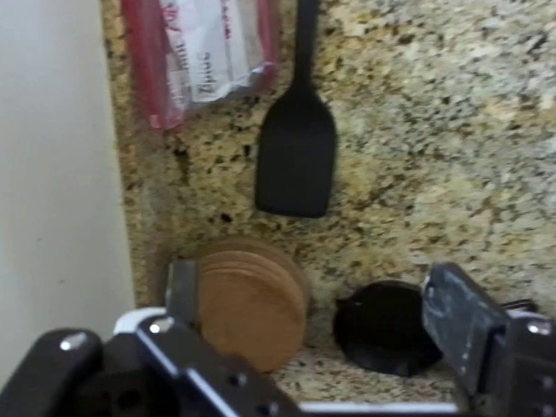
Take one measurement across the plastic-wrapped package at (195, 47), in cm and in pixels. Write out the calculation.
True span: about 16.6 cm
Edge pixels: (131, 57), (276, 35)
Span in pixels = sqrt((276 - 131)^2 + (57 - 35)^2) = 147 px
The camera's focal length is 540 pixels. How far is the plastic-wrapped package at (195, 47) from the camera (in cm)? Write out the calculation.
Depth = focal length * true span / span in pixels = 540 * 16.6 / 147 = 61.0 cm
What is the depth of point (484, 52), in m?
0.568
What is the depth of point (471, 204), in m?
0.654
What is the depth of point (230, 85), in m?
0.614
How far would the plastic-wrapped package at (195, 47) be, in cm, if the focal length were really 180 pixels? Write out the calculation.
Depth = focal length * true span / span in pixels = 180 * 16.6 / 147 = 20.3 cm
